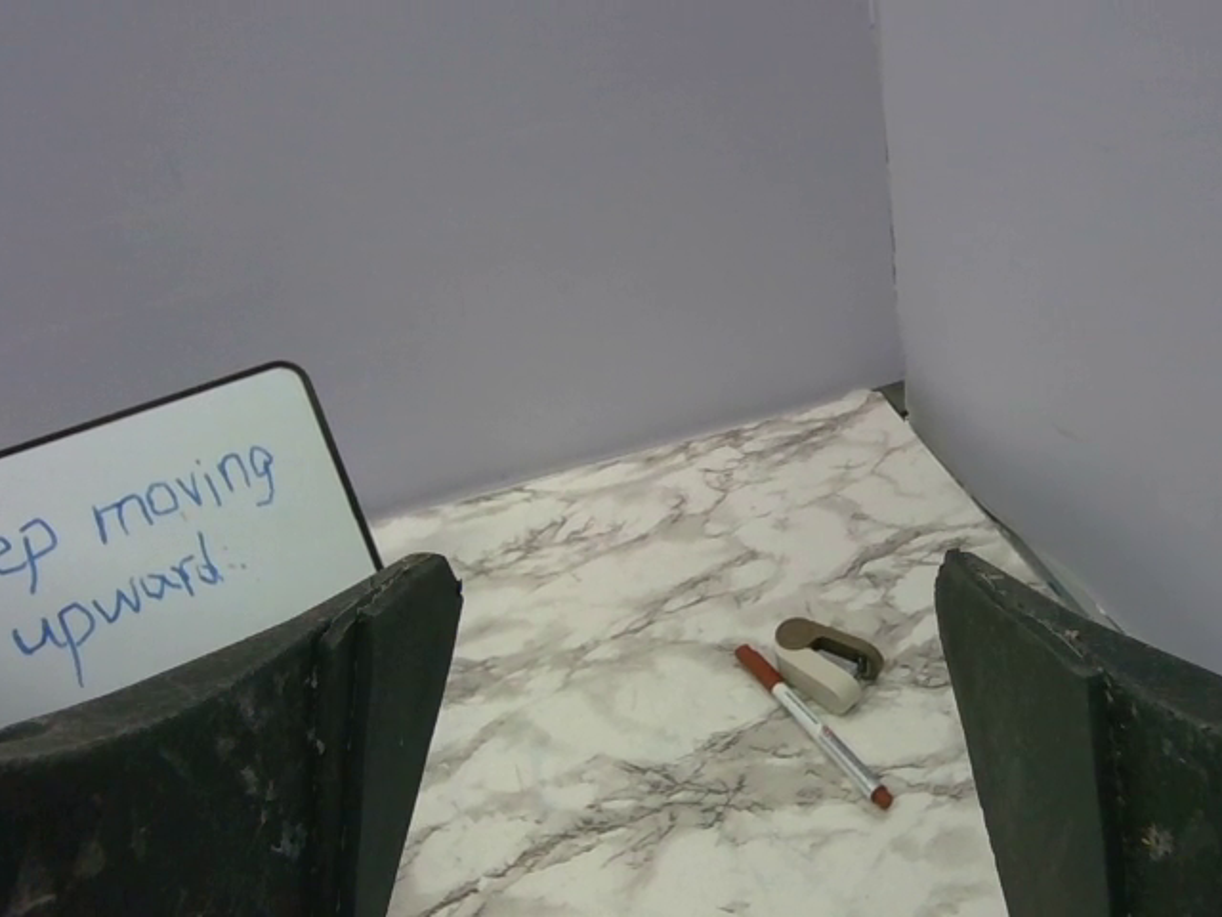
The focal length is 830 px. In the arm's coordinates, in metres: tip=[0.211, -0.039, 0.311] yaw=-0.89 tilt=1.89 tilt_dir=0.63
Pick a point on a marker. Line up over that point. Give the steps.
Marker: at (749, 654)
Where the gripper would land: below the picture
Offset right in the picture ≈ -0.028 m
Offset up in the picture ≈ 0.272 m
Picture right, in the arm's axes = (cos(yaw), sin(yaw)) = (cos(-0.89), sin(-0.89)) = (0.629, -0.777)
Picture up, in the arm's axes = (-sin(yaw), cos(yaw)) = (0.777, 0.629)
Move = offset right · picture right + offset up · picture up = -0.028 · (0.629, -0.777) + 0.272 · (0.777, 0.629) = (0.194, 0.193) m
New position = tip + move = (0.211, -0.039) + (0.194, 0.193) = (0.405, 0.154) m
Length of the move = √(0.194² + 0.193²) = 0.274 m
Lined up before the move (within 0.02 m)? 0.274 ≥ 0.02, so no
